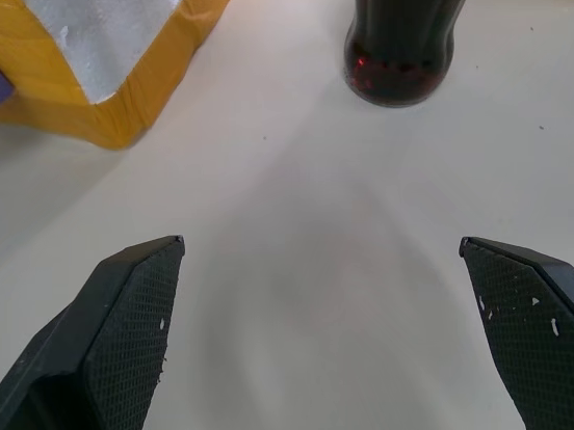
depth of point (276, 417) Point (276, 417) is at a depth of 136 mm.
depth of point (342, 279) Point (342, 279) is at a depth of 156 mm.
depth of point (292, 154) Point (292, 154) is at a depth of 187 mm.
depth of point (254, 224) Point (254, 224) is at a depth of 171 mm.
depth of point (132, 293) Point (132, 293) is at a depth of 72 mm.
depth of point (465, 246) Point (465, 246) is at a depth of 101 mm.
